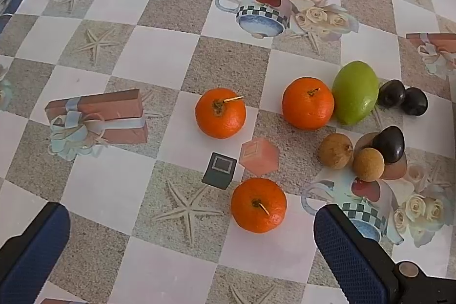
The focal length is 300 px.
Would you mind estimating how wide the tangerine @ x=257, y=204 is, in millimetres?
36 millimetres
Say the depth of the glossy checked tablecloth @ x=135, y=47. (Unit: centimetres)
27.5 centimetres
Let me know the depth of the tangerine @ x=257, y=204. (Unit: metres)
0.178 metres
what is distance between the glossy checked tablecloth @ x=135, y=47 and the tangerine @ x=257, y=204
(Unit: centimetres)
18.0 centimetres
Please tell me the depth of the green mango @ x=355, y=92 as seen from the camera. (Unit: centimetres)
19.8 centimetres
